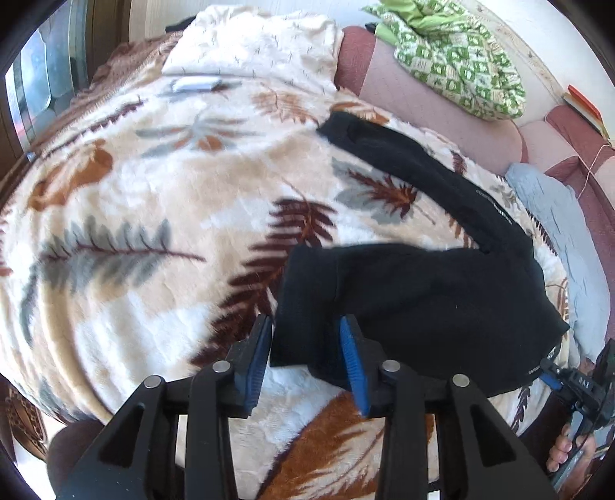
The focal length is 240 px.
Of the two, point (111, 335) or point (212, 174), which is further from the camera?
point (212, 174)

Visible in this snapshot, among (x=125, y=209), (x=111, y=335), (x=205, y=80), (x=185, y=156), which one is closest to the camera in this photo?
(x=111, y=335)

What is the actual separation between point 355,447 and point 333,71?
25.67 inches

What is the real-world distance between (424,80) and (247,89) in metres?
0.44

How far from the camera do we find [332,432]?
0.13m

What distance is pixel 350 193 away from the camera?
0.26 metres

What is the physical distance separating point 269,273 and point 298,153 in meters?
0.17

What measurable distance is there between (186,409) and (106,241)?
6.31 inches

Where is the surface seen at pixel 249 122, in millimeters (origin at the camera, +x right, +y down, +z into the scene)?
(-79, -189, 283)

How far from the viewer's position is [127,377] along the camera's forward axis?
0.344 ft

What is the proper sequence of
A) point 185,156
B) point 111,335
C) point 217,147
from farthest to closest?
point 217,147
point 185,156
point 111,335

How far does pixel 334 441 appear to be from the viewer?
0.417 ft

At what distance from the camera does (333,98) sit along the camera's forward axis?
42.5cm

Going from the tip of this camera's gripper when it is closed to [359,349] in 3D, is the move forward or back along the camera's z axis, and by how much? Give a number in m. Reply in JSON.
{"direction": "back", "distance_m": 0.045}

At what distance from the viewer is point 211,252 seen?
0.16m

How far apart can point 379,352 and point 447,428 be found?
41mm

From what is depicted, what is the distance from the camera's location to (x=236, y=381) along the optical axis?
0.231ft

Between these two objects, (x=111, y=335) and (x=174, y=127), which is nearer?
(x=111, y=335)

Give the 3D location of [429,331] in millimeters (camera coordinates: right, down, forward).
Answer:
(86, 50, 144)

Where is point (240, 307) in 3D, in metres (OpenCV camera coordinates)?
(-0.044, 0.032, 0.153)

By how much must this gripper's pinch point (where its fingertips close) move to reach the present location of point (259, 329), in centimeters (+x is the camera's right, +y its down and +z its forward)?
(-2.1, -0.3, -2.7)

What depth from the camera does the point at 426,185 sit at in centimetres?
31.0

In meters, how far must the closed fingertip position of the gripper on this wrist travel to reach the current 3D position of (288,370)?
0.04

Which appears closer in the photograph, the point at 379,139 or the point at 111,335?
the point at 111,335

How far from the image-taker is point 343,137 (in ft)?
1.02

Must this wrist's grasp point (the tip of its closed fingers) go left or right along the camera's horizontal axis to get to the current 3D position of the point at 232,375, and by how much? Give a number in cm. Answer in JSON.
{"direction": "left", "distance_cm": 2.5}

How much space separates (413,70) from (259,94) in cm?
39.8
